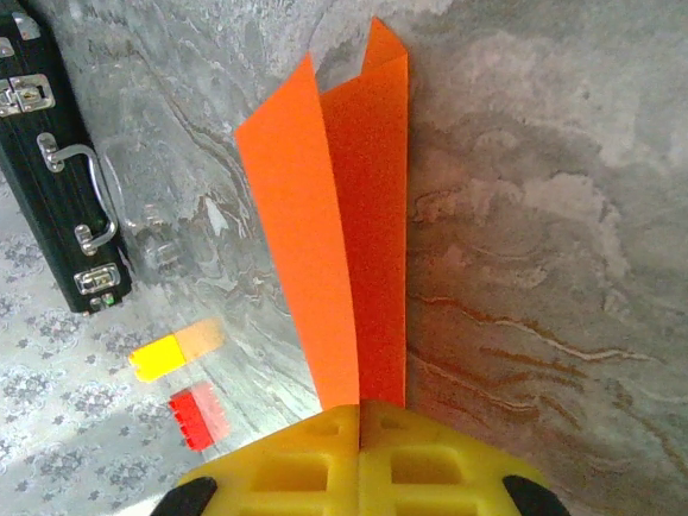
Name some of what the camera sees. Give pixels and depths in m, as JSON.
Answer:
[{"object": "case", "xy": [45, 143], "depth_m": 0.387}, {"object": "paper", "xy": [353, 203], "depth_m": 0.100}]

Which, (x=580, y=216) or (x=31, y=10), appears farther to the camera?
(x=31, y=10)

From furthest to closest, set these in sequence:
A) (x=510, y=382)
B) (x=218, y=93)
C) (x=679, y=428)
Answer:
(x=218, y=93) → (x=510, y=382) → (x=679, y=428)

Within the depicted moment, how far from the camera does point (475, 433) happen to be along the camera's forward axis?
0.359 ft

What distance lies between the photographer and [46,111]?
380mm

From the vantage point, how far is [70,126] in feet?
1.302

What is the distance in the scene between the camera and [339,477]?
0.212ft

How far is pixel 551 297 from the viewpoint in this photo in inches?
3.02

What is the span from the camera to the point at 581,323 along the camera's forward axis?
2.91 inches

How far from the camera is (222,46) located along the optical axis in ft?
0.456

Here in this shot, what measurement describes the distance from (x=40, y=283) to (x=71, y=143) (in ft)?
1.087

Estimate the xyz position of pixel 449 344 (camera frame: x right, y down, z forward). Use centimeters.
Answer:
(2.4, 1.9, 10.4)

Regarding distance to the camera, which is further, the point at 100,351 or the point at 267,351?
the point at 100,351

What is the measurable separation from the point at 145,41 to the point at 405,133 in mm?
159

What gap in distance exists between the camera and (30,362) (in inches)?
24.66

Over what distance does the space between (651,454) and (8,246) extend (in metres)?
0.757

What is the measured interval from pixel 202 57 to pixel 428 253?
108mm

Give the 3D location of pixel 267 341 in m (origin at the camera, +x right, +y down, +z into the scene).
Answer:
(-0.035, 0.038, 0.214)
